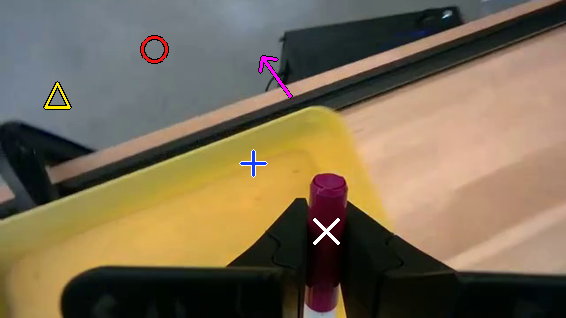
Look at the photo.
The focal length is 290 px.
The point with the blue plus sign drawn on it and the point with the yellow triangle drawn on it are 128 cm apart.
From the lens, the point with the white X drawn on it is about 8 cm away.
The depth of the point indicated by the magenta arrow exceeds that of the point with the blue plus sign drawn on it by 104 cm.
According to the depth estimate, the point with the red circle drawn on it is 121 cm from the camera.
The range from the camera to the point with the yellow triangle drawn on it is 112 cm.
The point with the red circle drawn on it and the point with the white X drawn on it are 136 cm apart.
